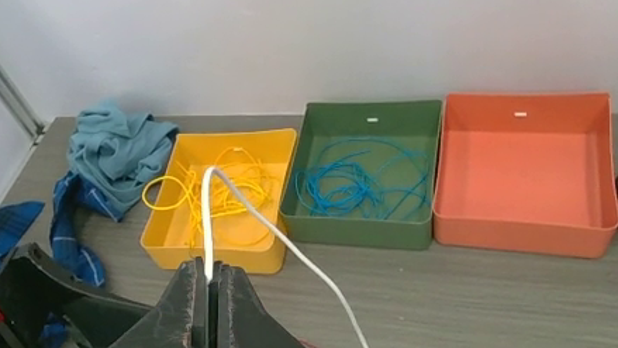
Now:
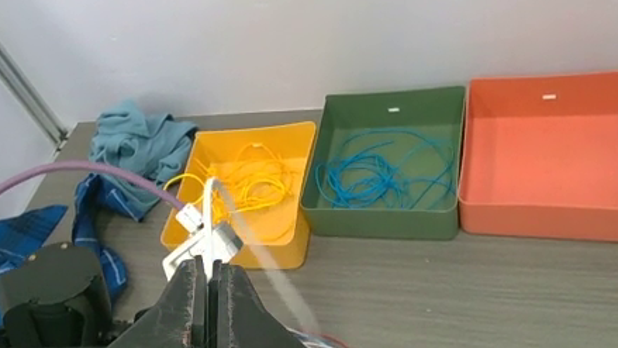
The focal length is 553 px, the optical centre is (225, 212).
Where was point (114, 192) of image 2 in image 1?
[94, 191]
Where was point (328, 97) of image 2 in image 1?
[309, 105]
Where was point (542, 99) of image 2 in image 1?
[514, 116]
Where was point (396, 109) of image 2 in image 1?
[374, 119]
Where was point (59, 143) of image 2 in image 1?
[36, 137]
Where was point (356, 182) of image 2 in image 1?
[334, 190]
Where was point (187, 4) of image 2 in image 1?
[173, 7]
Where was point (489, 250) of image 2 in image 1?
[460, 261]
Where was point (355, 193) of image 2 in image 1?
[333, 201]
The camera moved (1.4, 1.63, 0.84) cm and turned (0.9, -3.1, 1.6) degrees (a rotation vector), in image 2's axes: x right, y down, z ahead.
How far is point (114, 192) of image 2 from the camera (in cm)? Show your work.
Match in image 1: (94, 191)
Lens distortion: small
With the camera's turn undone = (94, 191) rotated by (-0.9, 3.1, -1.6) degrees = (125, 203)
Parallax in x = 125 - 114 = 11 px
Pixels from centre = 125 - 225 = -100 px
Depth = (focal length × move right - pixels from centre × move ahead) / parallax = (553 × 1.4 - (-100) × 0.84) / 11 = (774.2 - (-84)) / 11 = 858.2 / 11 = 78.0 cm
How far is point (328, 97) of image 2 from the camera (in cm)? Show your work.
Match in image 1: (309, 105)
Lens distortion: small
With the camera's turn undone = (309, 105) rotated by (-0.9, 3.1, -1.6) degrees = (337, 110)
Parallax in y = 110 - 97 = 13 px
Pixels from centre = 110 - 212 = -102 px
Depth = (focal length × move down - pixels from centre × move ahead) / parallax = (553 × 1.63 - (-102) × 0.84) / 13 = (901.39 - (-85.68)) / 13 = 987.07 / 13 = 75.9 cm
